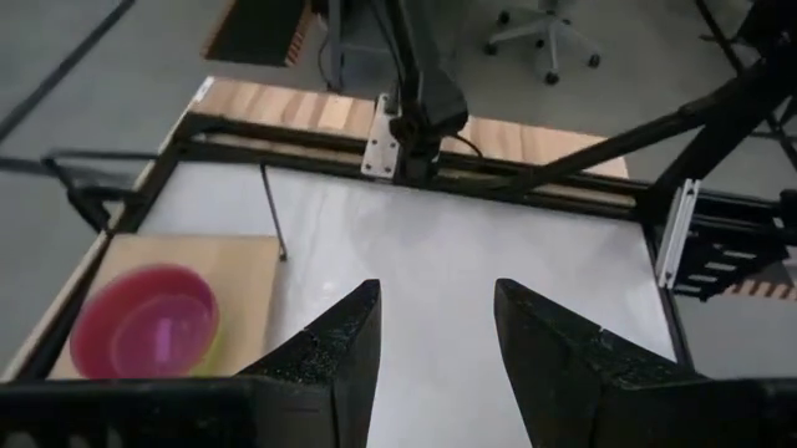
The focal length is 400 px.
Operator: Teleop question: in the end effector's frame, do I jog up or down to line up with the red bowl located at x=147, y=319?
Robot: down
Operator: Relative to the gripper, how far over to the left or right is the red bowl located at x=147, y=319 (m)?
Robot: left by 0.271m
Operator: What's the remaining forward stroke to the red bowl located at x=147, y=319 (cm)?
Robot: 25.4cm
